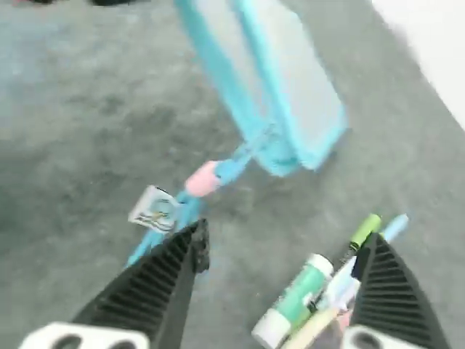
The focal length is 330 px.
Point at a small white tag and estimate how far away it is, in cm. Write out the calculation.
Location: (155, 210)
Opposite edges: (137, 202), (177, 216)
Apparent size = sqrt((177 - 137)**2 + (216 - 202)**2) = 42 px
True size ~ 3.1 cm
Distance from the camera = focal length * true size / apparent size = 330 * 3.1 / 42 = 24.4 cm
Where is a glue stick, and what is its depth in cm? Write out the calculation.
Location: (273, 327)
Opposite edges: (283, 293), (309, 313)
Apparent size = sqrt((309 - 283)**2 + (313 - 293)**2) = 33 px
True size ~ 2.6 cm
Distance from the camera = focal length * true size / apparent size = 330 * 2.6 / 33 = 26.0 cm
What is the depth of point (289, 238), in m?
0.282
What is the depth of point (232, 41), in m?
0.165
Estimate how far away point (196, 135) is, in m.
0.281
